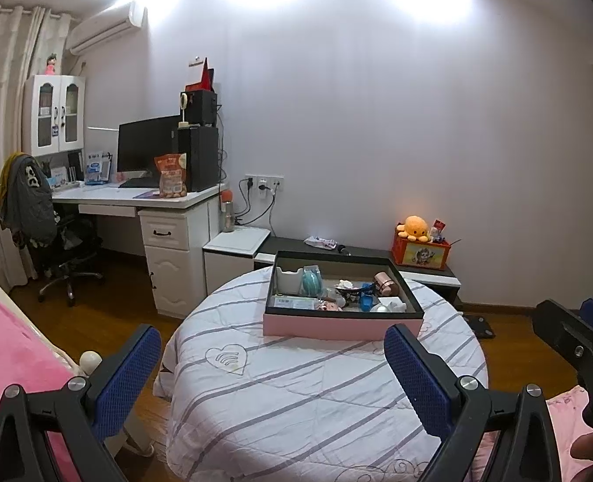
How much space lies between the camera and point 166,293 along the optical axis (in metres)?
1.403

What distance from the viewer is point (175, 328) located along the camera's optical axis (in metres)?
1.376

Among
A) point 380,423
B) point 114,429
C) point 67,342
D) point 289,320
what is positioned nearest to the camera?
point 114,429

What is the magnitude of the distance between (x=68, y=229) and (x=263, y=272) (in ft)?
5.328

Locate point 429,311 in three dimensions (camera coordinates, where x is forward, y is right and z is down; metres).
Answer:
(0.516, 0.289, 0.148)

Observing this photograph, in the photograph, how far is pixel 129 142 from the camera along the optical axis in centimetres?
150.2

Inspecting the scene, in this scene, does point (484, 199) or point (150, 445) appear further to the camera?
point (484, 199)

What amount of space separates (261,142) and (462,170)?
129.0 cm

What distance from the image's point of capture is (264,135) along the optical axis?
1.553 m

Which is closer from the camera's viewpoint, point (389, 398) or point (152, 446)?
point (389, 398)

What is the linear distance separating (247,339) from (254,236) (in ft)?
4.094

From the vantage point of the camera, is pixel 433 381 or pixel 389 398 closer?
pixel 433 381

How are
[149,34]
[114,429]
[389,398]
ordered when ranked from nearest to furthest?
1. [114,429]
2. [389,398]
3. [149,34]

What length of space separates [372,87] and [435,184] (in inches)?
27.44

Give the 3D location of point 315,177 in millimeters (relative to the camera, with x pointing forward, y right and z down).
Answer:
(1604, 120, -384)

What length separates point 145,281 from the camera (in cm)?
177.8

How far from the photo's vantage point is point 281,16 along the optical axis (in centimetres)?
127.0

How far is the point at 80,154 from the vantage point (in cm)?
174.3

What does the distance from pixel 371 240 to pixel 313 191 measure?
0.476 metres

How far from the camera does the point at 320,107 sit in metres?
1.455

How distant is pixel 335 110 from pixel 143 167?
1.279 m

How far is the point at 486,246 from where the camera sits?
1.564m

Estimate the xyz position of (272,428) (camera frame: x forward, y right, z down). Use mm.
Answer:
(264, -23, 222)
